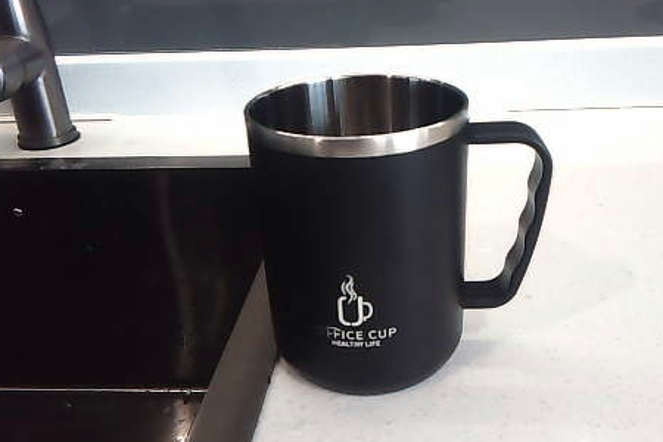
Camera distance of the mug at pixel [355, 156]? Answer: 216 millimeters
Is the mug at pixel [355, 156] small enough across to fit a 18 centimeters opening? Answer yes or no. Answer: Yes
